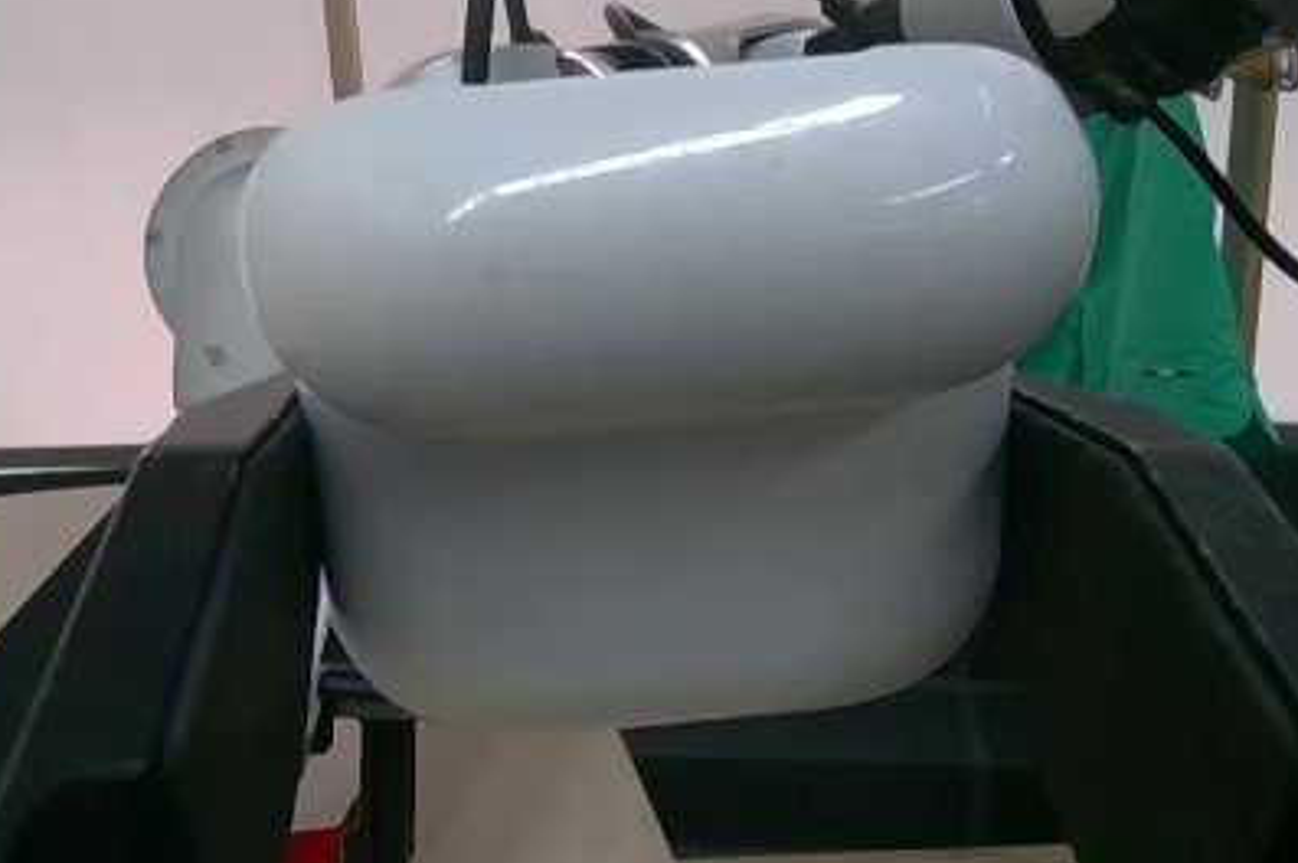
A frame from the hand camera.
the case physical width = 47 mm.
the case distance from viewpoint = 77 mm.
